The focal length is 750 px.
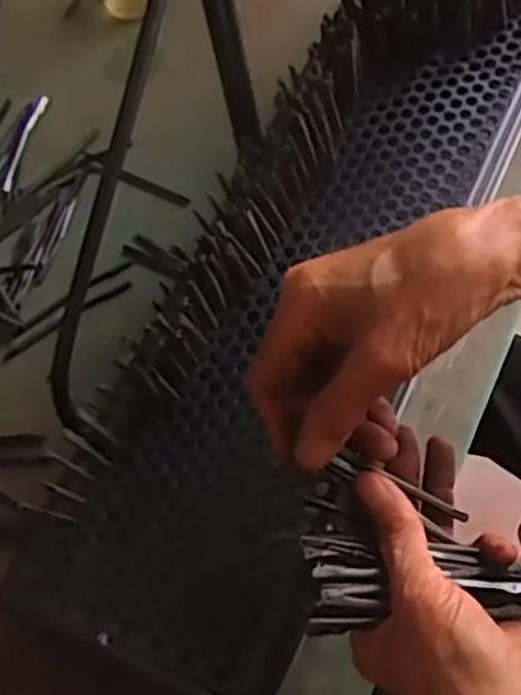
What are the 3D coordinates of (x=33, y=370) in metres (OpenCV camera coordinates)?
(-0.150, 0.017, 0.532)

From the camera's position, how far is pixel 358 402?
308 mm

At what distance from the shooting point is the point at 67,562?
0.395m

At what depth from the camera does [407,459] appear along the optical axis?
1.139ft

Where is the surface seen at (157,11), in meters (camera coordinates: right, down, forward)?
(-0.044, -0.151, 0.361)

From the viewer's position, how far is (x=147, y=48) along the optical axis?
1.191ft

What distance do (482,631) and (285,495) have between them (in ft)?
0.436

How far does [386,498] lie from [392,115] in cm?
27.6

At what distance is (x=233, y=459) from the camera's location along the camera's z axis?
0.398 m

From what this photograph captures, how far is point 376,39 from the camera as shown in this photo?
1.584 feet

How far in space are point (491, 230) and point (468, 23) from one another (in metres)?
0.261

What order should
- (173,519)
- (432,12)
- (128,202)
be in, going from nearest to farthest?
(173,519) → (432,12) → (128,202)

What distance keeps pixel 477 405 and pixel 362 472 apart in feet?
0.566

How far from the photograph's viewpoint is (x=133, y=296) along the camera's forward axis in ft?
1.799

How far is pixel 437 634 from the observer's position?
27.6 centimetres

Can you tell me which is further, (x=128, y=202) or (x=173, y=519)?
(x=128, y=202)

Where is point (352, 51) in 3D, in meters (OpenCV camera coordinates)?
(0.058, -0.180, 0.471)

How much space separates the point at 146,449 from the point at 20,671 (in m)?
0.149

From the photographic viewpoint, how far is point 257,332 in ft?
1.416

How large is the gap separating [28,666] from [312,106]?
36.0 cm

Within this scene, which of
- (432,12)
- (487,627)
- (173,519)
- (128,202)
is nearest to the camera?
(487,627)

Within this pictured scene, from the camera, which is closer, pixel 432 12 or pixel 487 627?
pixel 487 627
